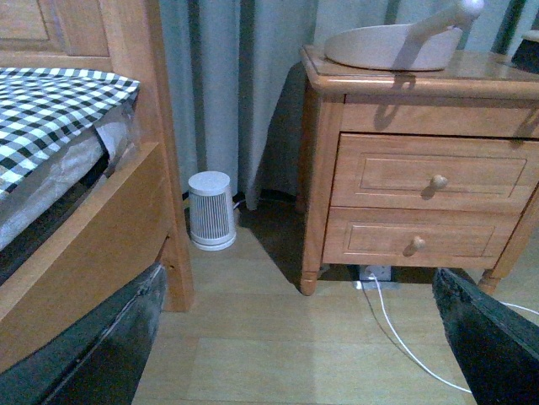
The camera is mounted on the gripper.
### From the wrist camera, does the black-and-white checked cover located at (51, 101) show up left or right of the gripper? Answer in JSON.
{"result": "left"}

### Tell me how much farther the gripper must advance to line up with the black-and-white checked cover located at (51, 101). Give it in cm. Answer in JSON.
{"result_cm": 30.1}

